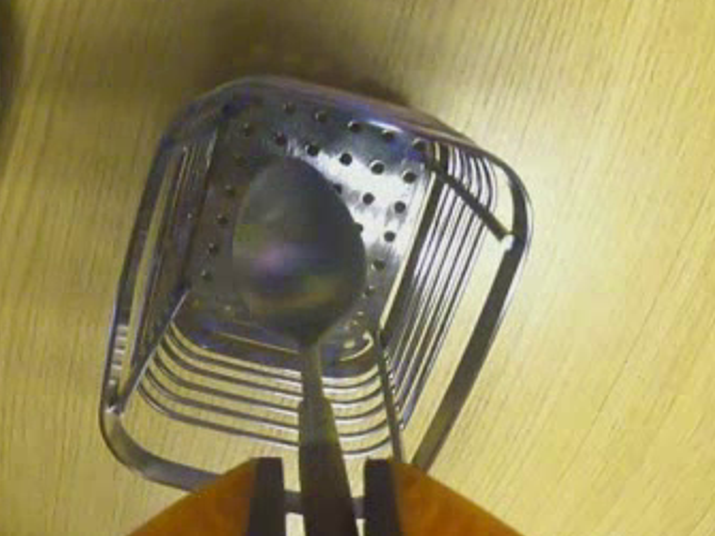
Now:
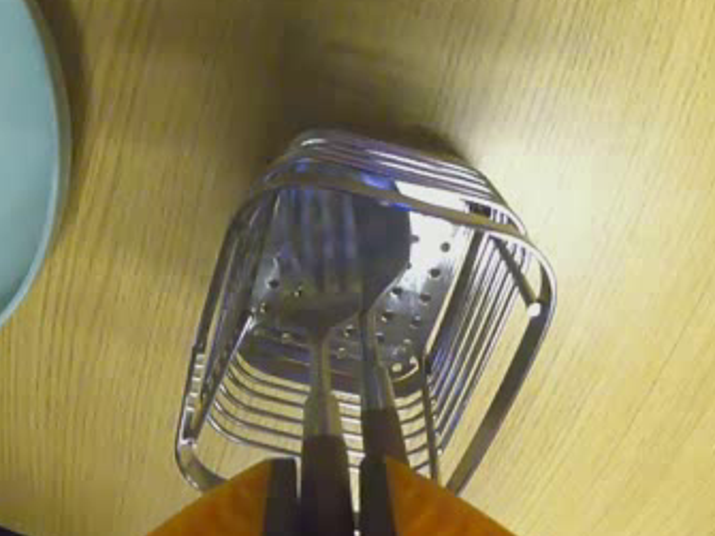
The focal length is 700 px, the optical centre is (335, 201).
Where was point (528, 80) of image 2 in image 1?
[484, 32]
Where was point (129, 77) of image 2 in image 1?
[63, 30]
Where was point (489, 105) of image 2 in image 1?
[444, 59]
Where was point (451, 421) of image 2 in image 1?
[408, 402]
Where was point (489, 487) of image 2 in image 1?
[456, 476]
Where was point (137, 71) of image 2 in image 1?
[72, 23]
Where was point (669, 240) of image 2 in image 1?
[633, 204]
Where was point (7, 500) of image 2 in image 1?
out of view
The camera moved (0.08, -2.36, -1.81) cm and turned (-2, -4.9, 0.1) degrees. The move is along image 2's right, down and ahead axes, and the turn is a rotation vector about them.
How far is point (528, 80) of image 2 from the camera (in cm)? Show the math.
Match in image 1: (484, 32)
Lens distortion: too large to triangulate
Depth: about 23.1 cm
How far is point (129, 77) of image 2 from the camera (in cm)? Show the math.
Match in image 1: (63, 30)
Lens distortion: too large to triangulate
Depth: about 24.4 cm
